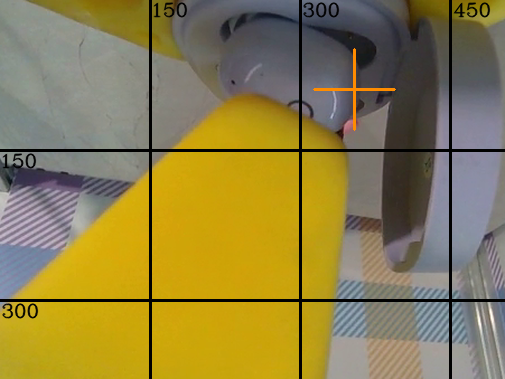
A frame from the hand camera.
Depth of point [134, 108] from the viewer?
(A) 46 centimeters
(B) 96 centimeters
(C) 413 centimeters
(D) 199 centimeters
(A)

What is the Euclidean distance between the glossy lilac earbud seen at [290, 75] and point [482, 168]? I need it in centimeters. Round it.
3 centimeters

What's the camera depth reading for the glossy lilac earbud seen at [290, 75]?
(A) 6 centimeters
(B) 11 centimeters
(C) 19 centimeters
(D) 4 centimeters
(A)

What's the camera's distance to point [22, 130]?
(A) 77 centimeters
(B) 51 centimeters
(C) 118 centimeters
(B)

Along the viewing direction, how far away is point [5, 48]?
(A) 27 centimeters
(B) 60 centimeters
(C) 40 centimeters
(C)

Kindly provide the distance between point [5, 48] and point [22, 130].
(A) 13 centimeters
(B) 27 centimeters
(A)

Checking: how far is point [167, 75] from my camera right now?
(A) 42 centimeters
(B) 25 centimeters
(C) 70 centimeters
(A)

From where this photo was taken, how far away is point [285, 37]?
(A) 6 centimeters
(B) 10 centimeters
(A)

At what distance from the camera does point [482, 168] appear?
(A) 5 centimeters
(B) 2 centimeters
(A)

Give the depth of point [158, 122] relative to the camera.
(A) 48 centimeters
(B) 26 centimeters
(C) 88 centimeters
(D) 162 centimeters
(A)

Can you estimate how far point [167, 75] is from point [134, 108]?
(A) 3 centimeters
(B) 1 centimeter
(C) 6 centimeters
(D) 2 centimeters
(C)

